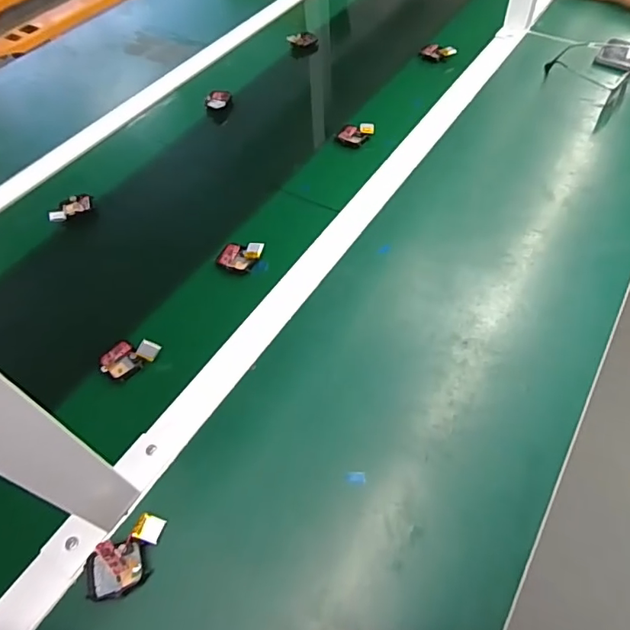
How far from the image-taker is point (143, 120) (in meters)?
0.72

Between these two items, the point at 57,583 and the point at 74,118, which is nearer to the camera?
the point at 57,583

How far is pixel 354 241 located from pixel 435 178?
16.1 centimetres

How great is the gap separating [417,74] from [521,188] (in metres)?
0.30

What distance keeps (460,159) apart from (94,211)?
0.51 metres

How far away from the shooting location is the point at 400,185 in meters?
0.65

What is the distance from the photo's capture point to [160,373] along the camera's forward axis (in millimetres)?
524

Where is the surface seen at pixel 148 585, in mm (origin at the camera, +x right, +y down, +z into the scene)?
(-132, 214, 396)

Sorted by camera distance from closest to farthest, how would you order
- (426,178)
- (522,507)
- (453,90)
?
(522,507) < (426,178) < (453,90)

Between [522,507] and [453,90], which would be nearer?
[522,507]

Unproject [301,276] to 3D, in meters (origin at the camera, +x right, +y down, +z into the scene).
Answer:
(-0.015, -0.044, 0.558)

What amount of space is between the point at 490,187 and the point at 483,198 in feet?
0.10

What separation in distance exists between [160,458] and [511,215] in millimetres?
494

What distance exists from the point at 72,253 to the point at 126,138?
17.9 cm

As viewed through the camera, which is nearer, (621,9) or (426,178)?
(426,178)

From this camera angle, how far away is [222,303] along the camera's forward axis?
569 mm

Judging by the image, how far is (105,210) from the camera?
0.69m

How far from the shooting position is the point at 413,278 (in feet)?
1.81

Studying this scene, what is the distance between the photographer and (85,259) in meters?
0.69

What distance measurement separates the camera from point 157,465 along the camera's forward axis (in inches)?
17.72

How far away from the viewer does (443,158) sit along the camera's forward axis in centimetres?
67.4

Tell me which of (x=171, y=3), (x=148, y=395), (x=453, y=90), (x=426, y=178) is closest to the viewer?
(x=148, y=395)

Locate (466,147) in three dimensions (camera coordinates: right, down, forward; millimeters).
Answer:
(215, -238, 688)
